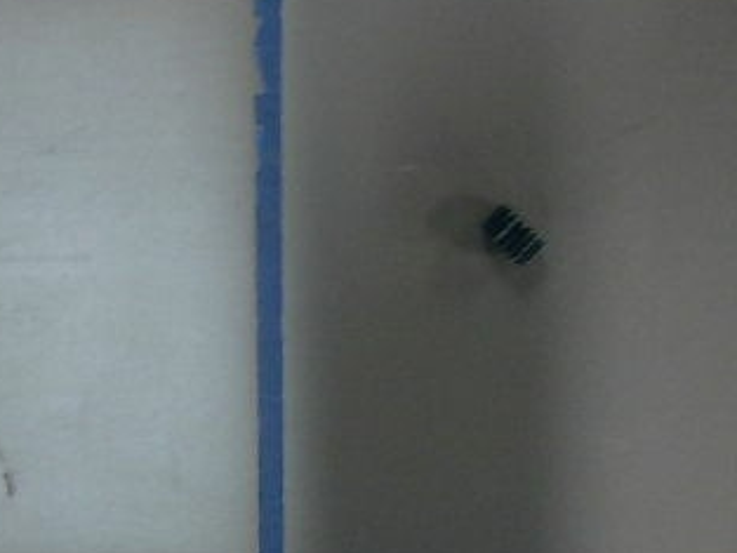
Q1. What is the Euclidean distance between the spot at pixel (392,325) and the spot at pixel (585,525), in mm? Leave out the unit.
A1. 113

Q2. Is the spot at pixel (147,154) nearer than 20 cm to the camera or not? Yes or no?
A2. no

